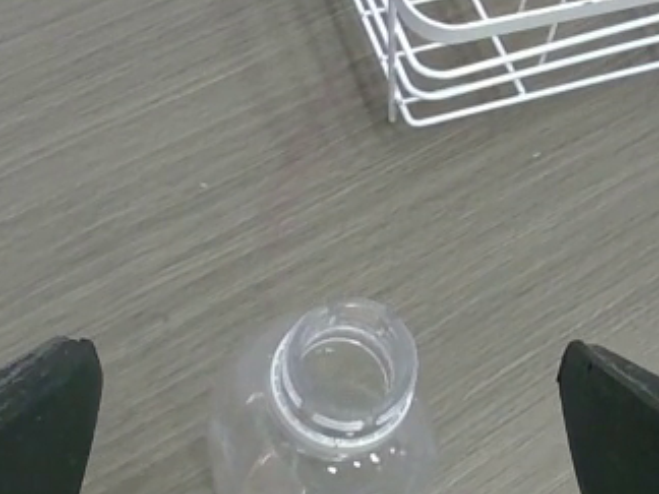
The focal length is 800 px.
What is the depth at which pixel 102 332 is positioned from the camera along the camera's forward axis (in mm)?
370

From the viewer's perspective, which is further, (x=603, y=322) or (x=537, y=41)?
(x=537, y=41)

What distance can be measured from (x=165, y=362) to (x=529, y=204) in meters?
0.198

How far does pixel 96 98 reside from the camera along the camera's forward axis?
423 millimetres

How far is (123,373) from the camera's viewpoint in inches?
14.26

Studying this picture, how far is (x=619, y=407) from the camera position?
0.117 meters

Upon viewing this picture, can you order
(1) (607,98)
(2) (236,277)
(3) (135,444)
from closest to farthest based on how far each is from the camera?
(3) (135,444), (2) (236,277), (1) (607,98)

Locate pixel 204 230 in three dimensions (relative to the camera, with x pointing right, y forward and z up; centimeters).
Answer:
(-6.1, 39.4, 0.8)

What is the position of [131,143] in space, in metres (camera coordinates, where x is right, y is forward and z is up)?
(-0.101, 0.412, 0.053)

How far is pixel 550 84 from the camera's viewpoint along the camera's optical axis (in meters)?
0.442

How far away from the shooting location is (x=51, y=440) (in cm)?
12.2

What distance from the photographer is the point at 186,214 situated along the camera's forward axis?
39.7 cm

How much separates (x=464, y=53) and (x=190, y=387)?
23.2 cm

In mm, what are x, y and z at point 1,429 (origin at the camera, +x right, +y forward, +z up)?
(-43, 105, -24)

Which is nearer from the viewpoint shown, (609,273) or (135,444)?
(135,444)

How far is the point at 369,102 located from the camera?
43.1 cm

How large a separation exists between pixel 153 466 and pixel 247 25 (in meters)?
0.243

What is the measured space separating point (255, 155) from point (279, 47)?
0.069 metres

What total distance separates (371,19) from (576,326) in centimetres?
20.2

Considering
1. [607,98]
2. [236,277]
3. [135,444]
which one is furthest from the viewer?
[607,98]

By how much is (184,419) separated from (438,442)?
0.114 metres

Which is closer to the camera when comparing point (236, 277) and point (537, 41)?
point (236, 277)

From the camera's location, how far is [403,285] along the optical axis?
388mm
